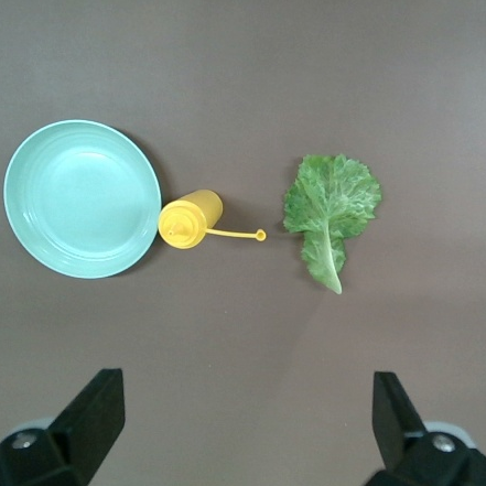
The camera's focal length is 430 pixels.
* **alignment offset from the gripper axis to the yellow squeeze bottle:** left 0.072 meters, then up 0.041 meters
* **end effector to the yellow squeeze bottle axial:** 0.249 meters
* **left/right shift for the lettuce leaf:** right 0.080 meters
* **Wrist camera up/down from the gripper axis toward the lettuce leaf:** up
